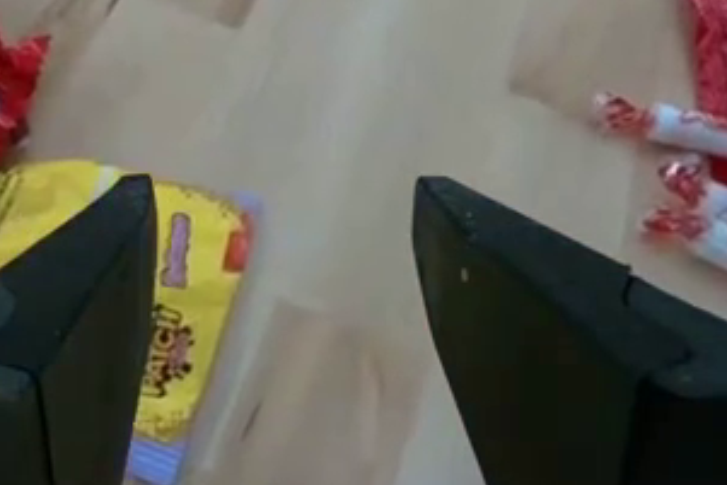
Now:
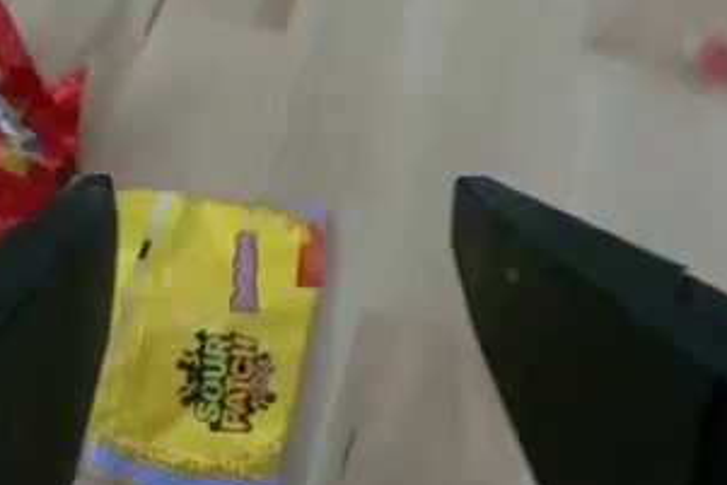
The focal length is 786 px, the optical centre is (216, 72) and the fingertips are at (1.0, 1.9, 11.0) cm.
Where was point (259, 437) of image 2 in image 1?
[172, 402]
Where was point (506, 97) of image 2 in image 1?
[433, 123]
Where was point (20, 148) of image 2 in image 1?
out of view
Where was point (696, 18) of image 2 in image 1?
[606, 77]
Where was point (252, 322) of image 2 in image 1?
[178, 297]
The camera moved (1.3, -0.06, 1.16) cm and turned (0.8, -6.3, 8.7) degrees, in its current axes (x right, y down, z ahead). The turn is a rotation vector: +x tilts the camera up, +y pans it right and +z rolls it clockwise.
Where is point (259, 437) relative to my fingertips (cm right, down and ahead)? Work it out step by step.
Same point in image 1: (172, 402)
Lens distortion: small
With the camera's turn undone = (172, 402) rotated by (-0.8, 6.3, -8.7) degrees = (310, 412)
Disparity in x = 310 - 259 = 51 px
Pixels from centre = 310 - 216 = 94 px
Depth = (focal length * move right - pixels from centre * move ahead) / disparity = (786 * 1.3 - 94 * 1.16) / 51 = (1021.8 - 109.04) / 51 = 912.76 / 51 = 17.9 cm
Right of the camera = (x - centre x) * depth / focal length = (259 - 216) * 17.9 / 786 = 1.0 cm
Down from the camera = (y - centre y) * depth / focal length = (437 - 72) * 17.9 / 786 = 8.3 cm
Offset = (right, down, depth) - fingertips = (1.0, 8.3, 17.9) - (1.0, 1.9, 11.0) = (0.0, 6.4, 6.9) cm
Is that point where the fingertips would close? no
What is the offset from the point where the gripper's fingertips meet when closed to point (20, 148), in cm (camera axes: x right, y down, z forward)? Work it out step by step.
Same point in image 1: out of view, so can't triangulate
Depth by eye ~ 21.3 cm
Right of the camera = (x - centre x) * depth / focal length = (20 - 216) * 21.3 / 786 = -5.3 cm
Down from the camera = (y - centre y) * depth / focal length = (148 - 72) * 21.3 / 786 = 2.1 cm
Offset = (right, down, depth) - fingertips = (-5.3, 2.1, 21.3) - (1.0, 1.9, 11.0) = (-6.3, 0.2, 10.3) cm
Is that point where the fingertips would close? no
